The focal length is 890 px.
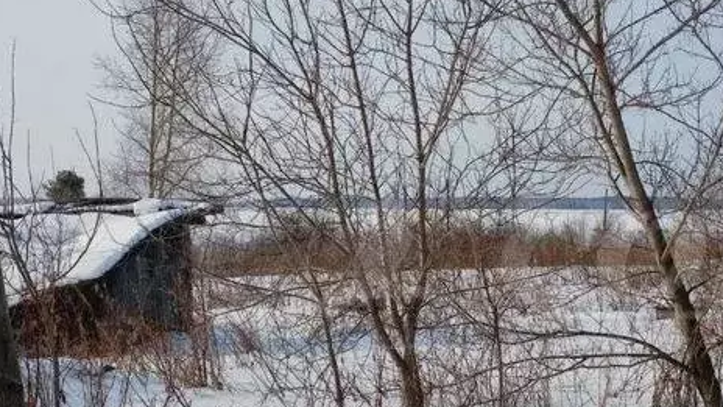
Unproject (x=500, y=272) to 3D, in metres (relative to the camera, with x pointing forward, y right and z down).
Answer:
(6.68, 1.06, 0.52)

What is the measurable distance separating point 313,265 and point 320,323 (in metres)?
0.58

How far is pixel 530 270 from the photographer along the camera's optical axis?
6.99m

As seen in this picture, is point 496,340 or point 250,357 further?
point 250,357

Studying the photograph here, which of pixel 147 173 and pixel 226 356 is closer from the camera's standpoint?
pixel 147 173

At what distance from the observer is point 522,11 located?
21.3 feet

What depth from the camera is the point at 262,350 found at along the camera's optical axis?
22.5 ft

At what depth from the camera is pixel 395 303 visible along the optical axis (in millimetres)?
5528

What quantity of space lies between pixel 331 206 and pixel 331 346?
35.9 inches

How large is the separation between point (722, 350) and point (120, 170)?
17.3 ft

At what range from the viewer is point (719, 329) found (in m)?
7.36

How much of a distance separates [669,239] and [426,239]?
2.18 meters

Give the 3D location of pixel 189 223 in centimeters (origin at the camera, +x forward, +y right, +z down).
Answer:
(663, -128, 16)

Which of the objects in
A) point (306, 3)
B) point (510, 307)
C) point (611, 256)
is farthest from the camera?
point (611, 256)

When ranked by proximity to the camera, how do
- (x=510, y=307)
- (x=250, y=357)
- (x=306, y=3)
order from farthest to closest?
1. (x=250, y=357)
2. (x=510, y=307)
3. (x=306, y=3)

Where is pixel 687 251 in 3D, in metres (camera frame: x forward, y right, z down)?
(7.58, 2.81, 0.42)

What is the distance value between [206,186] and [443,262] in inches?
65.6

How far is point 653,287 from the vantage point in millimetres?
7350

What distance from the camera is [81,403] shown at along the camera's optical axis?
787 cm

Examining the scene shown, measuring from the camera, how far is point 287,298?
238 inches

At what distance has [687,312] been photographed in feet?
21.7

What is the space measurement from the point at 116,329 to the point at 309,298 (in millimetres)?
3978

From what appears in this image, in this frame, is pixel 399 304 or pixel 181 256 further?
pixel 181 256
